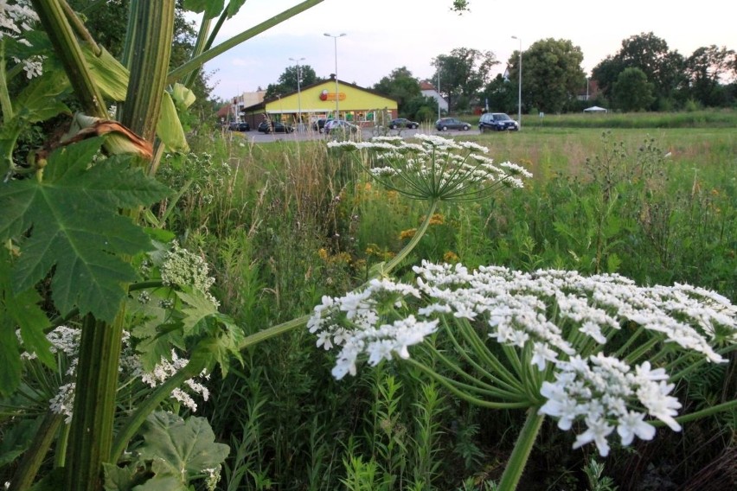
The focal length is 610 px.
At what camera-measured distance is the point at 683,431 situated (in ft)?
10.8

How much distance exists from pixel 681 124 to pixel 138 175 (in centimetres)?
5308

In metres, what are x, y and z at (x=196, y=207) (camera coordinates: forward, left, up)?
(6.77, 1.91, 0.42)

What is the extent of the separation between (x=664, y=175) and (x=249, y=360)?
22.0 feet

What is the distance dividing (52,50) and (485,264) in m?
3.58

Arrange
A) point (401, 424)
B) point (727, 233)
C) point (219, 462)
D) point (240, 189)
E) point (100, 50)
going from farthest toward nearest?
1. point (240, 189)
2. point (727, 233)
3. point (401, 424)
4. point (219, 462)
5. point (100, 50)

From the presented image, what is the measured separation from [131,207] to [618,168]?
749cm

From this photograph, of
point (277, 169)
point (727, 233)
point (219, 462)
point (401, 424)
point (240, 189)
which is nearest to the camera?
point (219, 462)

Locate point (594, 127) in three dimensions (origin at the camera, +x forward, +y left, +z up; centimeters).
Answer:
(5216, -1940, 1013)

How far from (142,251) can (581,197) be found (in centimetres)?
538

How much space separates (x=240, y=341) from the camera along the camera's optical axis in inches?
66.6

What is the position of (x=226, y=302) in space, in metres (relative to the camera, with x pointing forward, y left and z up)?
(3.79, 0.89, -0.36)

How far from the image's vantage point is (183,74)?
4.96ft

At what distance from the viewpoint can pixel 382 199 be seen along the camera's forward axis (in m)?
7.49

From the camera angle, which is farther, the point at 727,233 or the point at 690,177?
the point at 690,177

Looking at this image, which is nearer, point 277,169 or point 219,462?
point 219,462

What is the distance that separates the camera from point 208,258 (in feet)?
15.8

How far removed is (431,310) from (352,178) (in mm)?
7878

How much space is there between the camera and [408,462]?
3.18m

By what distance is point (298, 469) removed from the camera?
310cm

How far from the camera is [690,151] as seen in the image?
52.6ft

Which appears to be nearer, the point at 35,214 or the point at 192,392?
the point at 35,214

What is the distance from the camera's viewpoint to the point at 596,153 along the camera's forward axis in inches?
508
